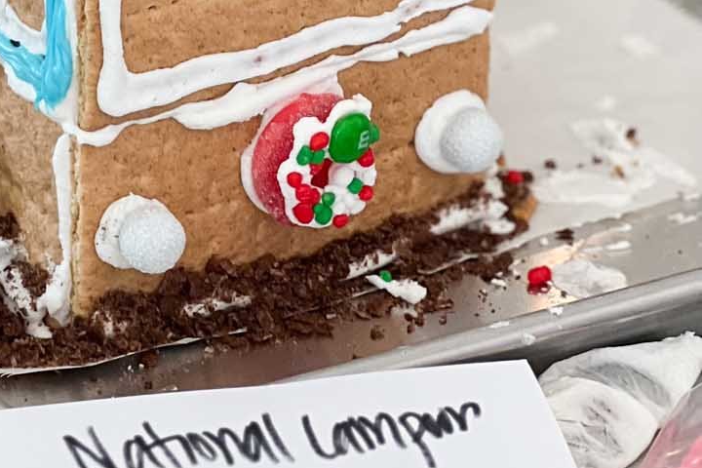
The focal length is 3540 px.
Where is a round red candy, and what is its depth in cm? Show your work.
Location: (281, 152)
Endpoints: (265, 212), (304, 93)
Size in the image = sqrt((304 - 265)**2 + (212 - 93)**2) = 125 px
True size ~ 2.5 cm
Distance = focal length * true size / size in the image = 3540 * 2.5 / 125 = 70.8 cm
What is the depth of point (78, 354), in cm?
68.0
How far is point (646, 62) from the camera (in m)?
0.80
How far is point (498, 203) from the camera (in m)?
0.73
